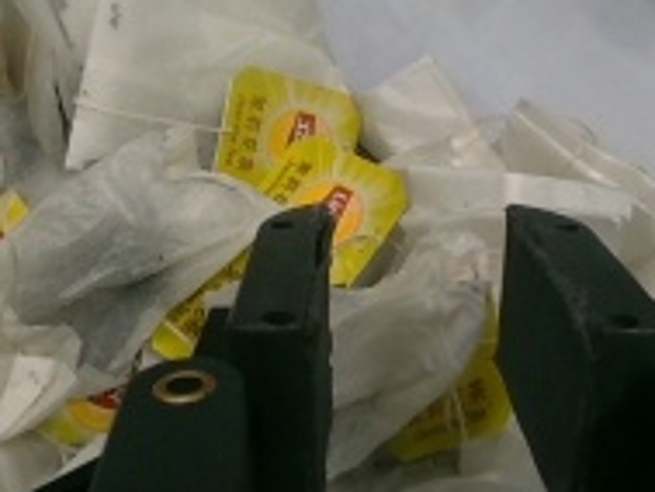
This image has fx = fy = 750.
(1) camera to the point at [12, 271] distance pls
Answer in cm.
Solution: roughly 13 cm
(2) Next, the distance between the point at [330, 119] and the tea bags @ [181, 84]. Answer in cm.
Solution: roughly 3 cm
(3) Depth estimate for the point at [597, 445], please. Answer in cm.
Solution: roughly 7 cm
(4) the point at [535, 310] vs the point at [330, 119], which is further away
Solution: the point at [330, 119]
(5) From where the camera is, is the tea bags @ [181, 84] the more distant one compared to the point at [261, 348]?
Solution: yes
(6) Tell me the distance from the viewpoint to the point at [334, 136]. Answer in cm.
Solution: roughly 16 cm
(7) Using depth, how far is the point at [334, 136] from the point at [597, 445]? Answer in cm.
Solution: roughly 10 cm
